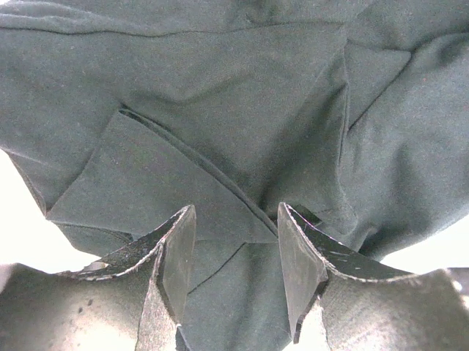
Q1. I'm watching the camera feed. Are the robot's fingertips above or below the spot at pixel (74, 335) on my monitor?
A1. above

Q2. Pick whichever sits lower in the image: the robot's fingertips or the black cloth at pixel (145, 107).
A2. the robot's fingertips

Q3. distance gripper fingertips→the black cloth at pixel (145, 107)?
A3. 7.5 centimetres

